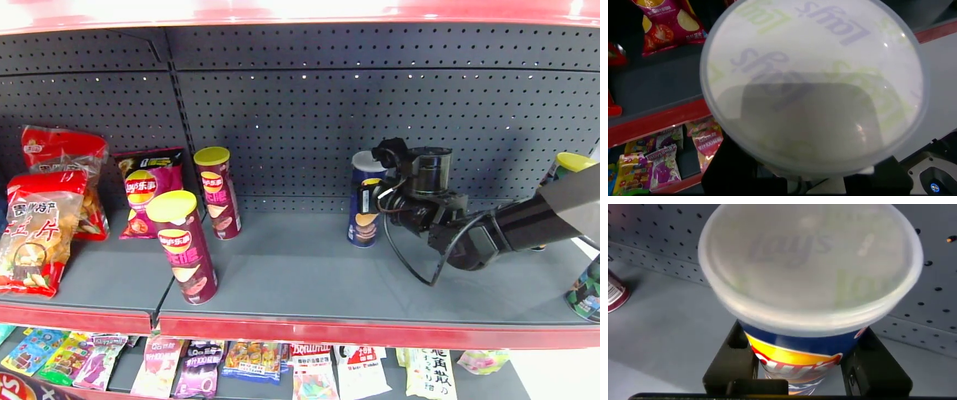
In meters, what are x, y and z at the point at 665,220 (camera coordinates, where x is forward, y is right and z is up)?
(0.230, -0.150, 0.106)

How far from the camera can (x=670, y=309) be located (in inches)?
11.05

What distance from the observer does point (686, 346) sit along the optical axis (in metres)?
0.247

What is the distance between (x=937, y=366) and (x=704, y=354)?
1.022 feet

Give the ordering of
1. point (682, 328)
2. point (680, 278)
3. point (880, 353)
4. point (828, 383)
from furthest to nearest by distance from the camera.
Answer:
point (680, 278) > point (682, 328) > point (828, 383) > point (880, 353)

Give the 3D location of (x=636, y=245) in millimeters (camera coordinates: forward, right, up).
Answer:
(286, -233, 92)

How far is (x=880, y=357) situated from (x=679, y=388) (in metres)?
0.230

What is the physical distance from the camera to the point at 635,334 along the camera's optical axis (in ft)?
0.834

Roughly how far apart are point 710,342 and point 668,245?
0.158 metres

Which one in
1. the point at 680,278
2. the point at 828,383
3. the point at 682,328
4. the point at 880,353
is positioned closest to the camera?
the point at 880,353

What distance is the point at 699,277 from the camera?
0.295m

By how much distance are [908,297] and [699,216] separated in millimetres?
254

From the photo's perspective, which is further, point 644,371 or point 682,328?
point 682,328

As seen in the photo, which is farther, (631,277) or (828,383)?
(631,277)

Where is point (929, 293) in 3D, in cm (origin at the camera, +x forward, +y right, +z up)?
(18.3, 15.0, 0.9)

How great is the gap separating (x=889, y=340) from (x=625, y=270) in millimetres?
454

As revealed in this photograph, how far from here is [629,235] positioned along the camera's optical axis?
0.274m

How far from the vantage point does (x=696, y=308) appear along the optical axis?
28.3cm

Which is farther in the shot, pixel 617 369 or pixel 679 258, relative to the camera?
pixel 679 258

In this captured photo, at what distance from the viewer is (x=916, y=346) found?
0.251 meters

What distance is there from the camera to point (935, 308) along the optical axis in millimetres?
194

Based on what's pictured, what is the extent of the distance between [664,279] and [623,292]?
5.8cm

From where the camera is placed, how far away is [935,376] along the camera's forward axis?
0.769 ft
